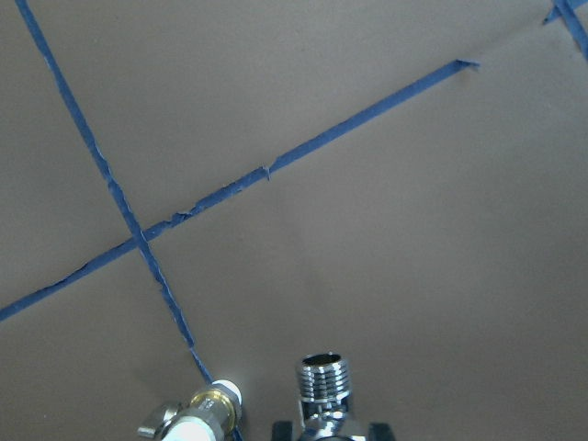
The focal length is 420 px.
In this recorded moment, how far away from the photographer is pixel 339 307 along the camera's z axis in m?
0.352

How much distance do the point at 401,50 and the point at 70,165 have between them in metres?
0.306

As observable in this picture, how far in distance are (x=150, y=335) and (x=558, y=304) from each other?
0.336 m

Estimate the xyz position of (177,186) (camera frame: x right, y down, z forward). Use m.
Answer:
(-0.102, -0.029, 0.371)

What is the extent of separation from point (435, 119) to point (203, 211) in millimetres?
209

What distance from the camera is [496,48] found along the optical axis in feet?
1.116

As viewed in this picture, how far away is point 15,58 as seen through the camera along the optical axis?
0.391 m

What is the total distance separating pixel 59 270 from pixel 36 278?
24mm

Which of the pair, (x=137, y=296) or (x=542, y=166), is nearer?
(x=542, y=166)

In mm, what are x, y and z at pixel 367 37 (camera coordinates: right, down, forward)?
(60, -151, 353)

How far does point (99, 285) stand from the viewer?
0.378 metres

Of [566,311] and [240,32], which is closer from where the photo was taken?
[566,311]

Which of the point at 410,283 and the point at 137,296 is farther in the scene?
the point at 137,296

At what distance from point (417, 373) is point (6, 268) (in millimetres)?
375

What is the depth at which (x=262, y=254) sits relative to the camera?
361 millimetres

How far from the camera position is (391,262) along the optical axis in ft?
1.139

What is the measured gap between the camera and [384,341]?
347 millimetres

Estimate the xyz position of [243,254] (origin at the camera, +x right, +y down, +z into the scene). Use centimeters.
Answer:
(-4.4, 3.0, 36.3)

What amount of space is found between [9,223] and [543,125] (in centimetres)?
46.8

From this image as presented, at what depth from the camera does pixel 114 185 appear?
0.378 metres

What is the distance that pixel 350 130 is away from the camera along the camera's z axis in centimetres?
35.4
